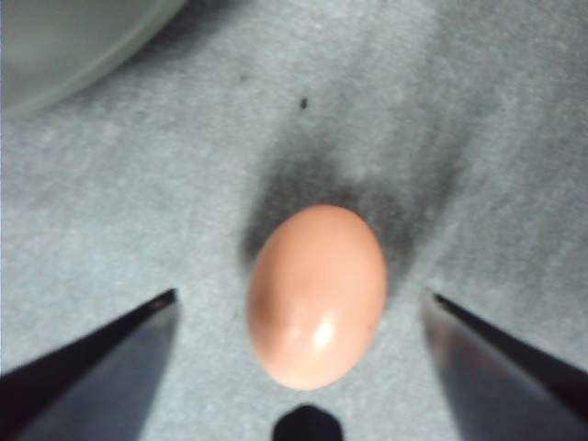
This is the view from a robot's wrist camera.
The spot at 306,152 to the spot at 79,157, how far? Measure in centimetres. 9.0 centimetres.
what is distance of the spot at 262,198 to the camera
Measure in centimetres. 15.5 centimetres.
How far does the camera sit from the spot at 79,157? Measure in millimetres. 164 millimetres.
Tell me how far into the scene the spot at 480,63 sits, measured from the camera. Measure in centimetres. 13.9 centimetres.
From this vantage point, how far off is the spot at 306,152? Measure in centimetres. 15.1 centimetres.
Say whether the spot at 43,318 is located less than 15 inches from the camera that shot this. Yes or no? Yes.
